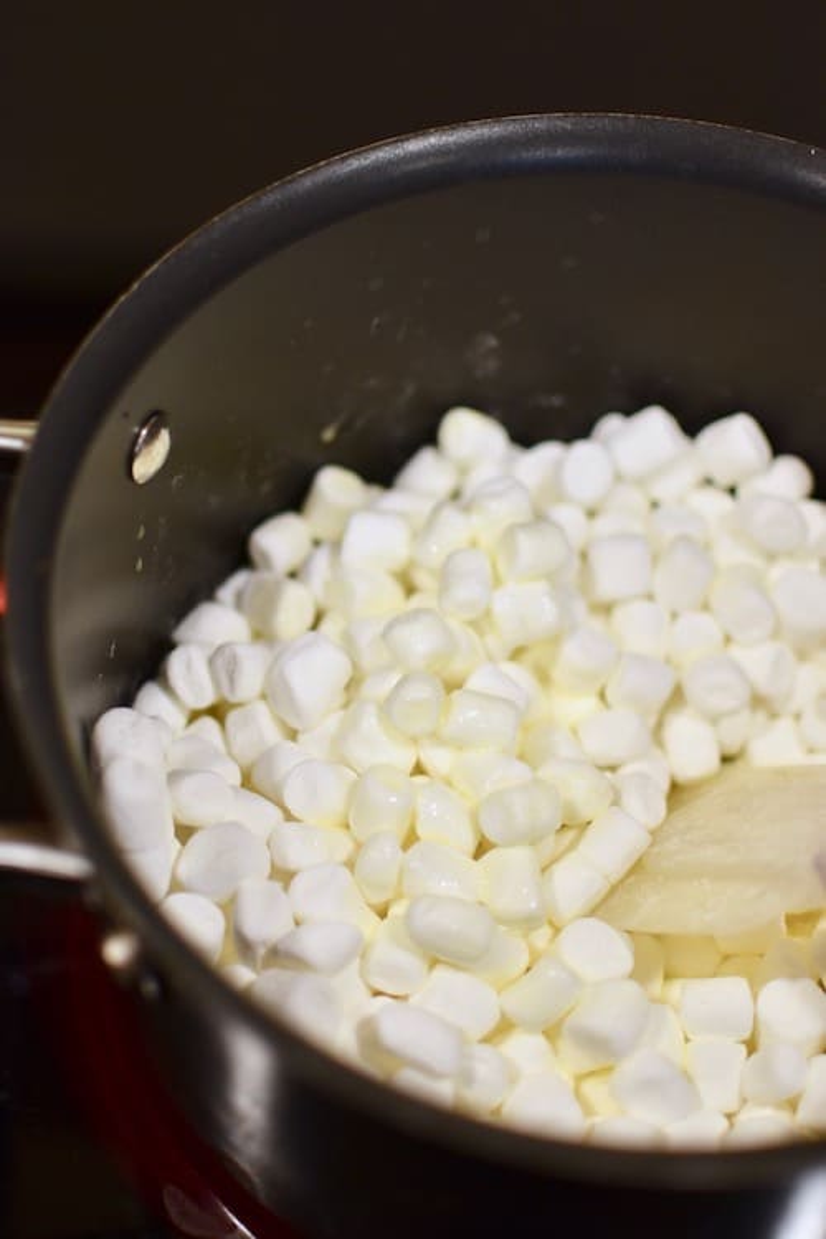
Query: Find the distance between the white marshmallow at (x=410, y=1039) and the camera. Reply in plain English.
Result: Maybe 383 millimetres.
Query: What's the overall length of the white marshmallow at (x=410, y=1039)? Reply in plain English.
Result: Estimated 16 millimetres.
